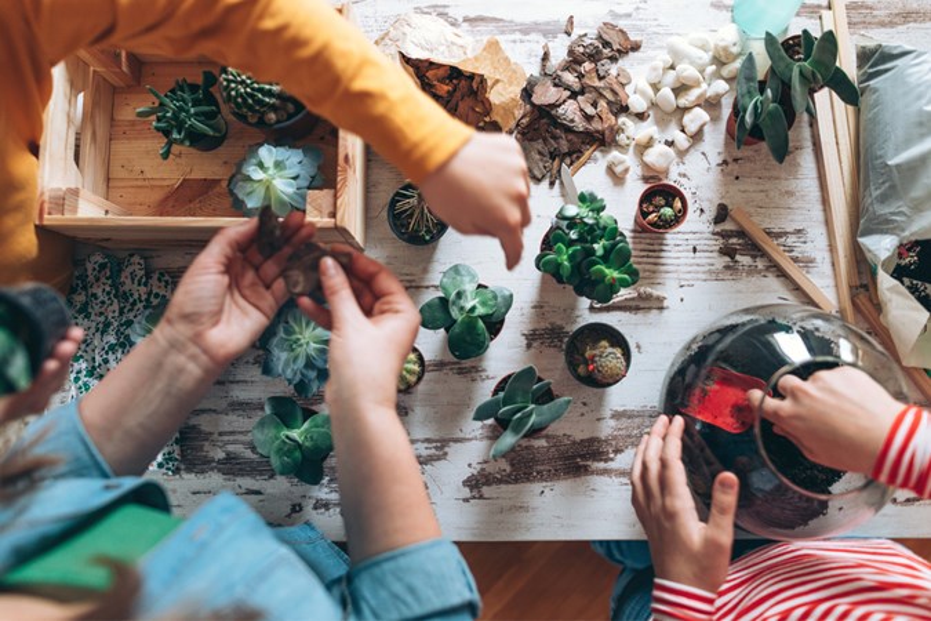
what is distance of the small green succulent near x=465, y=311 to the camera
Use mm. About 984 mm
Would a ruler show the small green succulent near x=465, y=311 as wider than 40 mm? Yes
the glass terrarium, width
Use mm. About 217 mm
